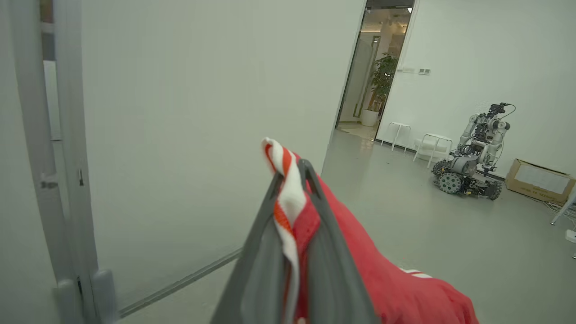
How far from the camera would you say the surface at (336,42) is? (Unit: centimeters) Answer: 95.3
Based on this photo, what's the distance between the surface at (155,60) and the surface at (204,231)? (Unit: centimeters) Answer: 50.1
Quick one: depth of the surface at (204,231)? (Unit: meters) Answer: 0.692
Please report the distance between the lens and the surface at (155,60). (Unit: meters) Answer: 0.466
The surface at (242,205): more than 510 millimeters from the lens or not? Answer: Yep
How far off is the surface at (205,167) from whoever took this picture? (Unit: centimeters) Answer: 63.1
